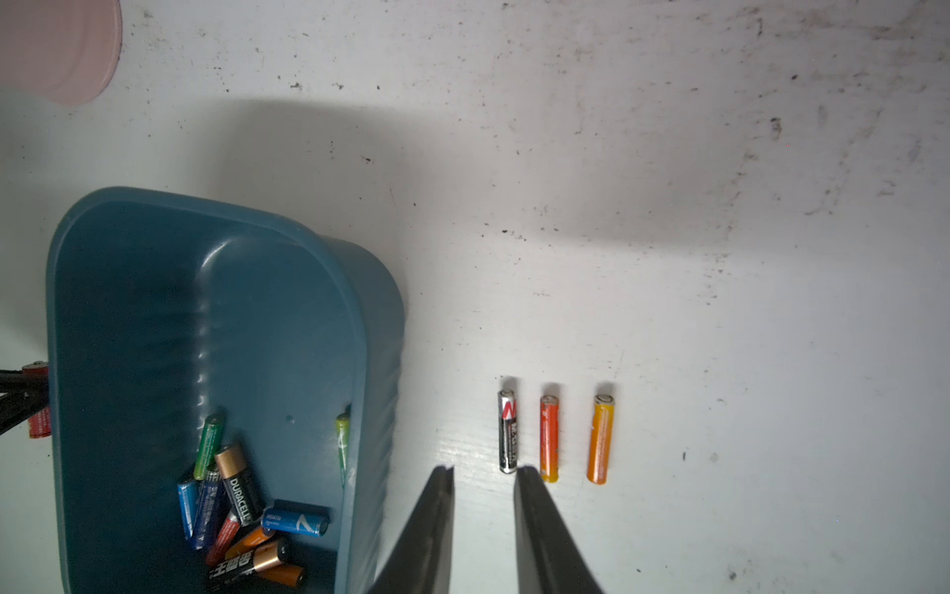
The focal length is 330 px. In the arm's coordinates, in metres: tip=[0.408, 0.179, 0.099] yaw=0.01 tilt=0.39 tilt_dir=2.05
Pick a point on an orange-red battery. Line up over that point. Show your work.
Orange-red battery: at (549, 438)
Where the gripper would land: (507, 374)
Offset right in the picture ≈ 0.024 m
Offset up in the picture ≈ -0.028 m
Picture right, in the arm's axes = (cos(yaw), sin(yaw)) = (cos(0.01), sin(0.01)) = (1.000, 0.010)
Picture up, in the arm's axes = (-sin(yaw), cos(yaw)) = (-0.010, 1.000)
Move = offset right × picture right + offset up × picture up = 0.024 × (1.000, 0.010) + (-0.028) × (-0.010, 1.000) = (0.024, -0.028) m
Target = tip + move = (0.408, 0.179) + (0.024, -0.028) = (0.432, 0.151) m
Length of the move = √(0.024² + (-0.028)²) = 0.037 m
Lined up before the move (within 0.02 m)? 0.037 ≥ 0.02, so no
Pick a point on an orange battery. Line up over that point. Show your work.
Orange battery: at (601, 438)
Where the gripper would land: (507, 374)
Offset right in the picture ≈ 0.050 m
Offset up in the picture ≈ -0.025 m
Picture right, in the arm's axes = (cos(yaw), sin(yaw)) = (cos(0.01), sin(0.01)) = (1.000, 0.010)
Picture up, in the arm's axes = (-sin(yaw), cos(yaw)) = (-0.010, 1.000)
Move = offset right × picture right + offset up × picture up = 0.050 × (1.000, 0.010) + (-0.025) × (-0.010, 1.000) = (0.050, -0.025) m
Target = tip + move = (0.408, 0.179) + (0.050, -0.025) = (0.458, 0.154) m
Length of the move = √(0.050² + (-0.025)²) = 0.056 m
Lined up before the move (within 0.02 m)? 0.056 ≥ 0.02, so no
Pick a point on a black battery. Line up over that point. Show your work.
Black battery: at (507, 431)
Where the gripper would land: (507, 374)
Offset right in the picture ≈ 0.001 m
Offset up in the picture ≈ -0.027 m
Picture right, in the arm's axes = (cos(yaw), sin(yaw)) = (cos(0.01), sin(0.01)) = (1.000, 0.010)
Picture up, in the arm's axes = (-sin(yaw), cos(yaw)) = (-0.010, 1.000)
Move = offset right × picture right + offset up × picture up = 0.001 × (1.000, 0.010) + (-0.027) × (-0.010, 1.000) = (0.001, -0.027) m
Target = tip + move = (0.408, 0.179) + (0.001, -0.027) = (0.409, 0.152) m
Length of the move = √(0.001² + (-0.027)²) = 0.027 m
Lined up before the move (within 0.02 m)? 0.027 ≥ 0.02, so no
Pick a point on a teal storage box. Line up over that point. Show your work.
Teal storage box: at (129, 309)
Where the gripper would land: (507, 374)
Offset right in the picture ≈ -0.206 m
Offset up in the picture ≈ 0.033 m
Picture right, in the arm's axes = (cos(yaw), sin(yaw)) = (cos(0.01), sin(0.01)) = (1.000, 0.010)
Picture up, in the arm's axes = (-sin(yaw), cos(yaw)) = (-0.010, 1.000)
Move = offset right × picture right + offset up × picture up = -0.206 × (1.000, 0.010) + 0.033 × (-0.010, 1.000) = (-0.206, 0.031) m
Target = tip + move = (0.408, 0.179) + (-0.206, 0.031) = (0.202, 0.210) m
Length of the move = √((-0.206)² + 0.031²) = 0.208 m
Lined up before the move (within 0.02 m)? 0.208 ≥ 0.02, so no
